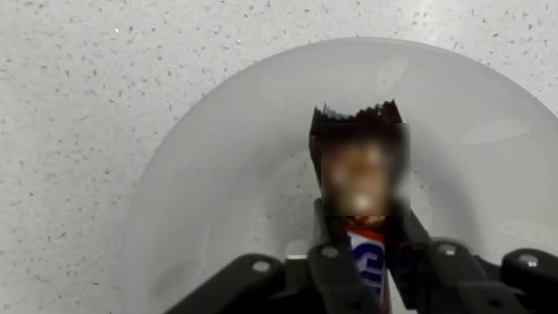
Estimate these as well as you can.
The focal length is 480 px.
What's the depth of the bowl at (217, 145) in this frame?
Somewhere near 24.1 centimeters.

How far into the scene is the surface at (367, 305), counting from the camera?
Roughly 9.8 centimeters.

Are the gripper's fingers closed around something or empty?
The gripper's fingers are closed around a wrapped item.

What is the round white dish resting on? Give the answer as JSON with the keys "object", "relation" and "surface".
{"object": "round white dish", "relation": "on", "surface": "speckled white surface"}

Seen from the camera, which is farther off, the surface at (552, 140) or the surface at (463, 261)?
I think the surface at (552, 140).

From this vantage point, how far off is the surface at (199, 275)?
It's 26.1 centimeters away.

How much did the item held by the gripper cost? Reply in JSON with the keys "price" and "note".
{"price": null, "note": "The photo doesn't show what the item cost, so I can't tell."}

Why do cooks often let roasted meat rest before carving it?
Resting lets the juices settle back through the meat, so less of them runs out when it is cut.

